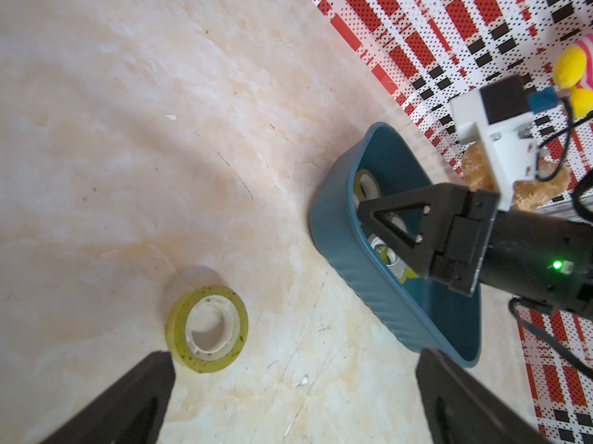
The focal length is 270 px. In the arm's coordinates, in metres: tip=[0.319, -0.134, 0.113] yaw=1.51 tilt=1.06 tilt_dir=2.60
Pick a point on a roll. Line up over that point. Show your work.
Roll: at (208, 328)
Where the gripper would land: (199, 355)
Offset right in the picture: about 0.010 m
Offset up in the picture: about 0.015 m
Picture right, in the arm's axes = (cos(yaw), sin(yaw)) = (cos(1.51), sin(1.51)) = (0.061, 0.998)
Picture up, in the arm's axes = (-sin(yaw), cos(yaw)) = (-0.998, 0.061)
Move = offset right * picture right + offset up * picture up = 0.010 * (0.061, 0.998) + 0.015 * (-0.998, 0.061) = (-0.014, 0.011) m
Target = tip + move = (0.319, -0.134) + (-0.014, 0.011) = (0.305, -0.123) m
Length of the move = sqrt((-0.014)^2 + 0.011^2) = 0.018 m
Already lined up (within 0.02 m)? 0.018 < 0.02, so yes
